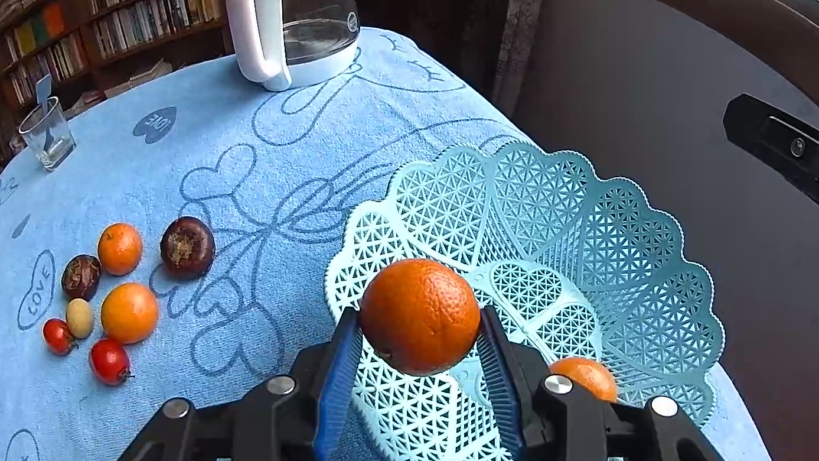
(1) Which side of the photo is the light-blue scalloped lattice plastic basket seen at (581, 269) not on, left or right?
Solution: left
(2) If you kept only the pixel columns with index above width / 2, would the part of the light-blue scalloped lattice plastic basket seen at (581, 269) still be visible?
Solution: yes
